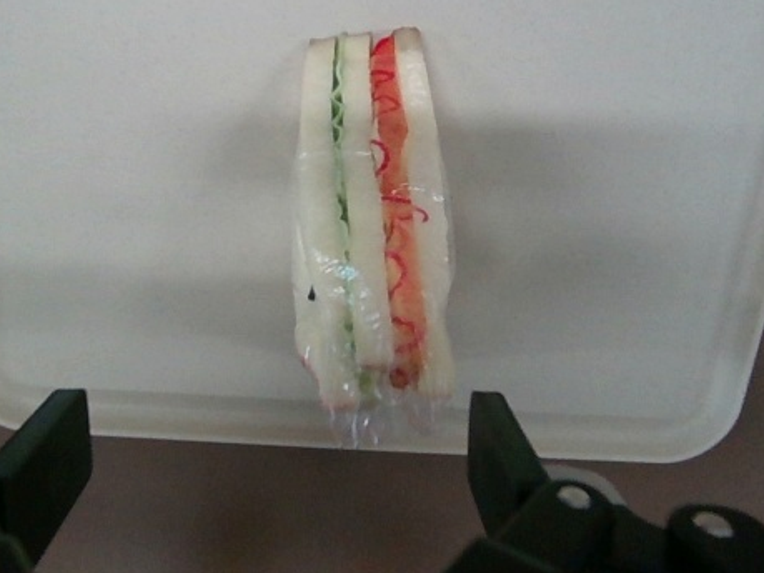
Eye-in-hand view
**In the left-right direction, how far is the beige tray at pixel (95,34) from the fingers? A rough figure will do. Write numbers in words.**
Left by nine centimetres

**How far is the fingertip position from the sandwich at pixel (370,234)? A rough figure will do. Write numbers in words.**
Seven centimetres

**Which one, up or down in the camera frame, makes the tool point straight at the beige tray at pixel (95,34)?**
Up

